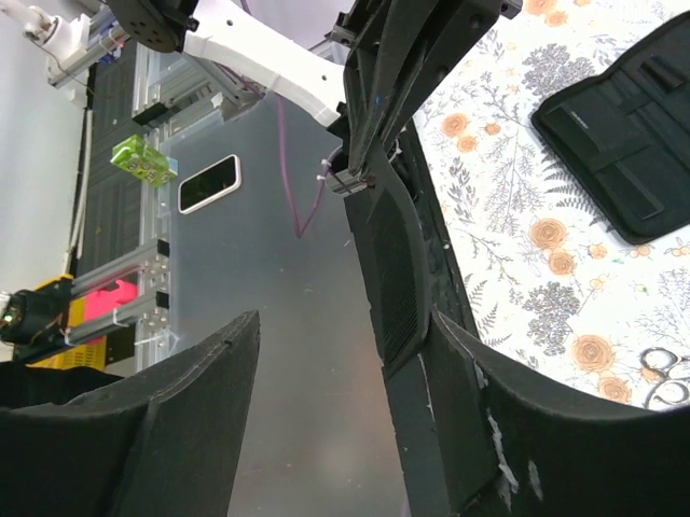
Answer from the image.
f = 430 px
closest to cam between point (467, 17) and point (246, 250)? point (467, 17)
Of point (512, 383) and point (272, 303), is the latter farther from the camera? Yes
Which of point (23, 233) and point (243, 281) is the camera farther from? point (23, 233)
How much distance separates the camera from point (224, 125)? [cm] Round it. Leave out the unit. 87
